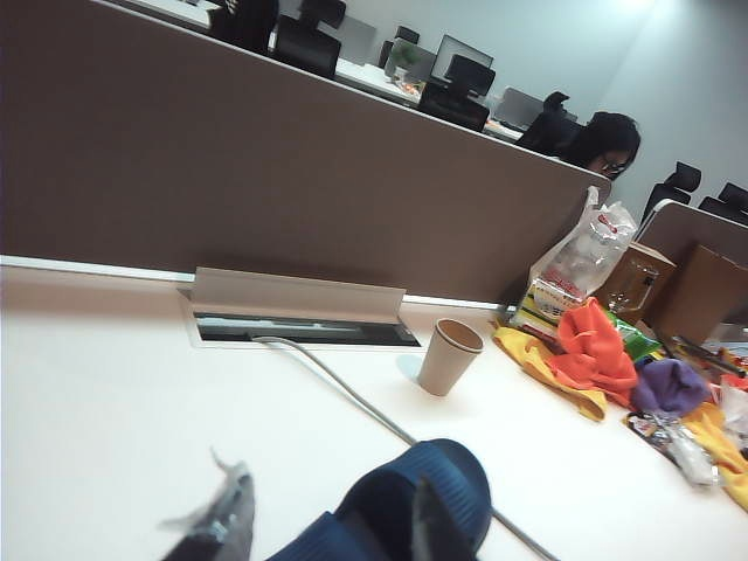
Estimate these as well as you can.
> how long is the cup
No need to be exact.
Roughly 4 in at its longest.
